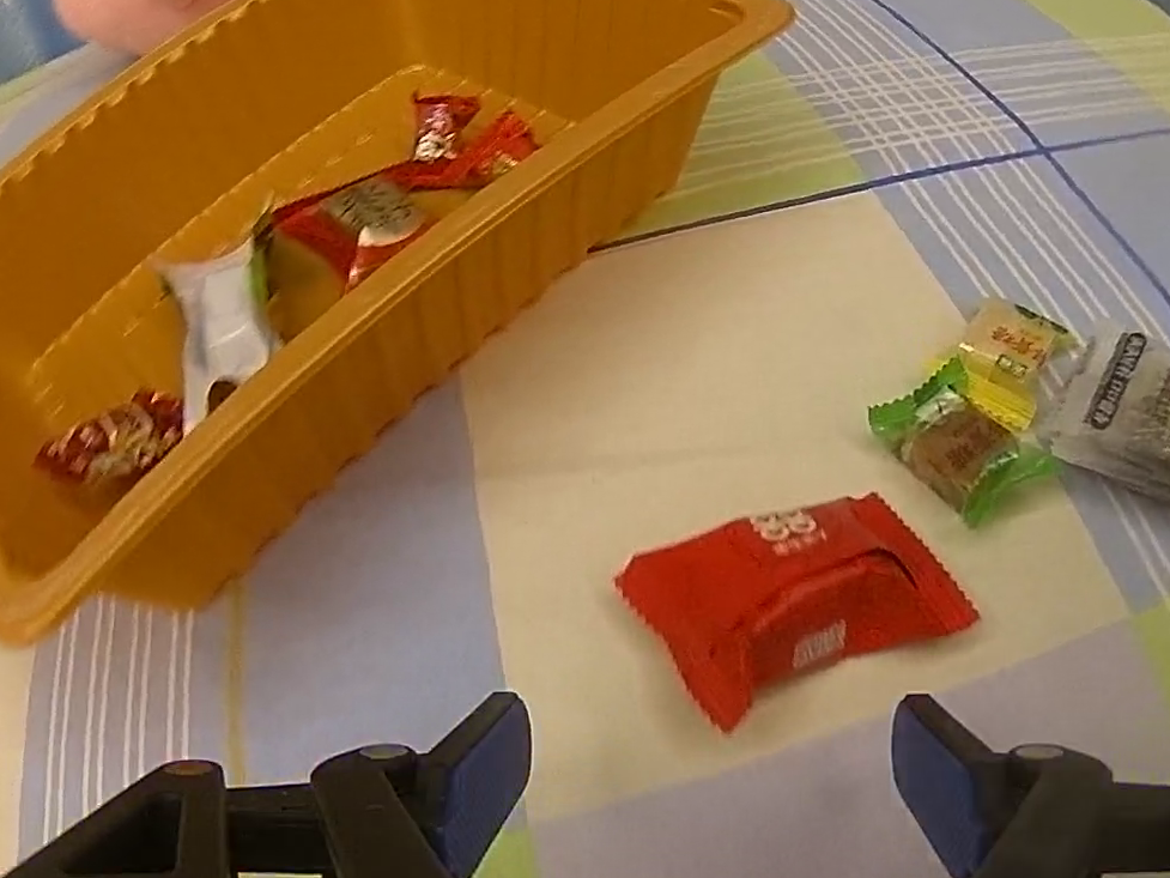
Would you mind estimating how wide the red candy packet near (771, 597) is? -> 0.035 m, roughly.
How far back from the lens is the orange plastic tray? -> Its depth is about 0.260 m.
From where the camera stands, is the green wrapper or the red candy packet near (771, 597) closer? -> The red candy packet is closer to the camera.
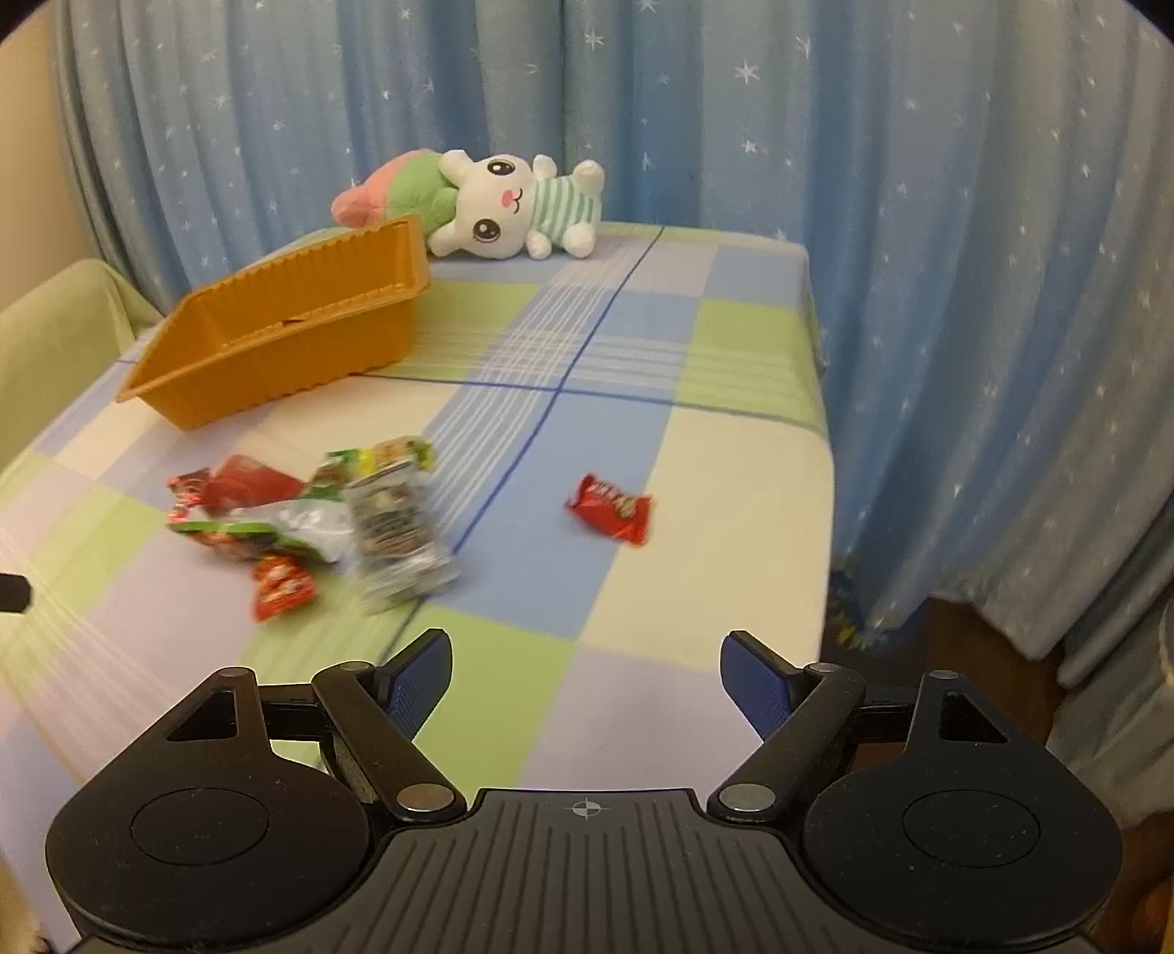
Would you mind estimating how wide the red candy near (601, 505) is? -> 0.022 m, roughly.
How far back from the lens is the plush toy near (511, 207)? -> Its depth is about 0.512 m.
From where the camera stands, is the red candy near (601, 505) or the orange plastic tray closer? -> The red candy is closer to the camera.
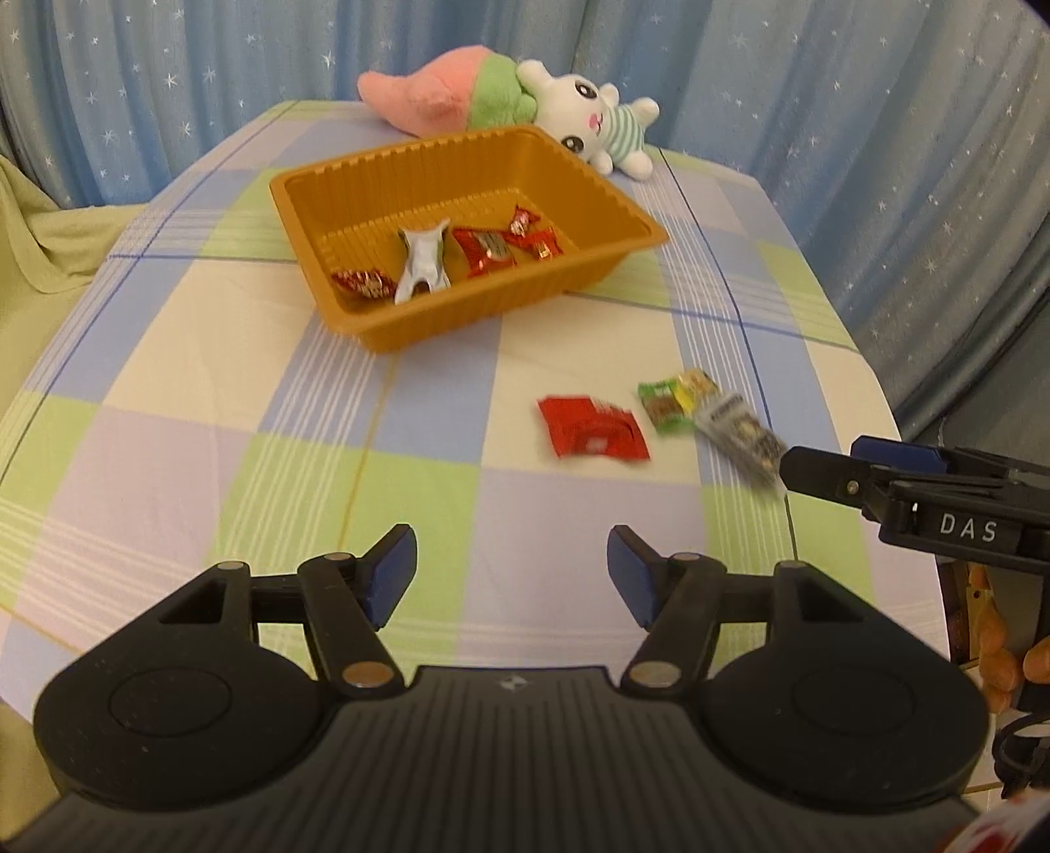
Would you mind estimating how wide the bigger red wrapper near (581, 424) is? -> 0.034 m, roughly.
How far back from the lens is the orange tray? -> Its depth is about 0.399 m.
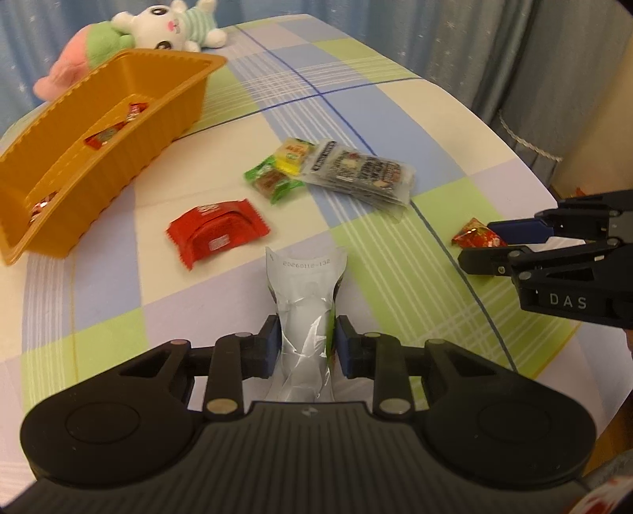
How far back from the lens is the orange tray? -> Its depth is about 0.266 m.
